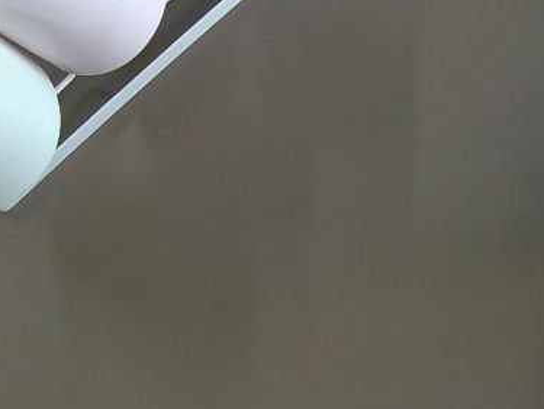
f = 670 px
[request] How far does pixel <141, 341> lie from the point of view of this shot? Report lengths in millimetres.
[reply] I'd estimate 366 mm.
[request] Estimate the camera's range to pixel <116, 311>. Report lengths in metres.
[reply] Estimated at 0.369 m.
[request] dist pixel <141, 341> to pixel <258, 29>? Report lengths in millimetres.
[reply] Estimated: 189 mm.
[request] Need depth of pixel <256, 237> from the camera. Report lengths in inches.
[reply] Roughly 14.7 in from the viewpoint.
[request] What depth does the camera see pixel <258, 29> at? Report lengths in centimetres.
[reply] Roughly 39.5 cm from the viewpoint.
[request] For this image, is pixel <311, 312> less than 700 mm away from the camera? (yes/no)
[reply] Yes.
